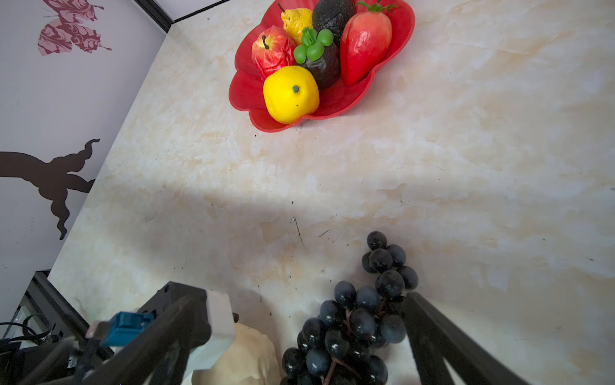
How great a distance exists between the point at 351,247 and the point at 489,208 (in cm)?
12.4

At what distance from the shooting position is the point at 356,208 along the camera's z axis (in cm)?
23.6

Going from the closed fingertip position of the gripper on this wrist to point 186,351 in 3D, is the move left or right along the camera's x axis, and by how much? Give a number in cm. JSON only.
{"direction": "left", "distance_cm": 4.1}

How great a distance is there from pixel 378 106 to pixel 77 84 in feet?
2.38

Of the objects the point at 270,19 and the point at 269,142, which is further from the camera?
the point at 270,19

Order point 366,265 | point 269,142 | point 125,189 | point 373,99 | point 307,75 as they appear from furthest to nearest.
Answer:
1. point 125,189
2. point 269,142
3. point 373,99
4. point 307,75
5. point 366,265

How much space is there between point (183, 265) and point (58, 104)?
539 millimetres

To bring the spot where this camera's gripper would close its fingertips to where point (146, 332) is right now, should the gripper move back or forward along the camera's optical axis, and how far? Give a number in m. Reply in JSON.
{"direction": "back", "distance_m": 0.028}

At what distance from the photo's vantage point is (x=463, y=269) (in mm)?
181

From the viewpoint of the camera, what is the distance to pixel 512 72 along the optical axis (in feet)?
0.70

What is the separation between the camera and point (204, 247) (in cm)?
31.3

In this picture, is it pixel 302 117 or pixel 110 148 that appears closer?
pixel 302 117

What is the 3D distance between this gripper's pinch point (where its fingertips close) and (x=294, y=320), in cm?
15.5

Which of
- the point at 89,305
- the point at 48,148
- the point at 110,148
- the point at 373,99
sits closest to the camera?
the point at 373,99

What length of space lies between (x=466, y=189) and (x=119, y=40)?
0.86m

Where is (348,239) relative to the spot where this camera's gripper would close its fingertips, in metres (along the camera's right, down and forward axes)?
(0.051, 0.003, 0.134)

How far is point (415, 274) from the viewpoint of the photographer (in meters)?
0.18

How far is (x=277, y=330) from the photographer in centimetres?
23.1

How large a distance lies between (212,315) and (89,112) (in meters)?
0.71

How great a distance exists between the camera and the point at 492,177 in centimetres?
19.3

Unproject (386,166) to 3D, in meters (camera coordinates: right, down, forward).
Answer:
(0.096, -0.019, 0.237)

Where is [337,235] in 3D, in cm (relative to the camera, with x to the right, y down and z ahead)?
(4.1, 5.1, 23.6)

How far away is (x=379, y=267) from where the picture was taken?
0.18m

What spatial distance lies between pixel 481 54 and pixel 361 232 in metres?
0.22

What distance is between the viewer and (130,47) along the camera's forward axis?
2.032 ft

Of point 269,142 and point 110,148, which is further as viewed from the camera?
point 110,148

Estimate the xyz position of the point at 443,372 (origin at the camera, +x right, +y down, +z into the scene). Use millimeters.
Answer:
(46, 56, 69)
